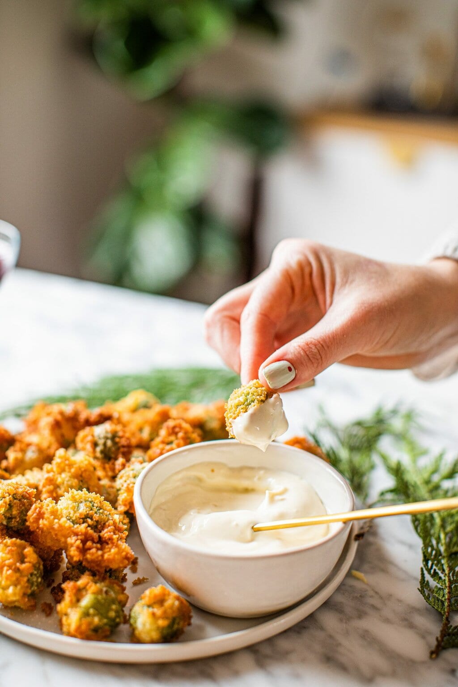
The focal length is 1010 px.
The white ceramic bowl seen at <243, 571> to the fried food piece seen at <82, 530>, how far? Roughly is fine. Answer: 0.08 m
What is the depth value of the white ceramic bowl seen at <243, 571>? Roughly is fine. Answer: 0.45 m
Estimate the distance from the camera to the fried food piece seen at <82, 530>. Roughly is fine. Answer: 0.47 m
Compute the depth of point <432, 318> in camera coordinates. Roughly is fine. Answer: 0.63 m
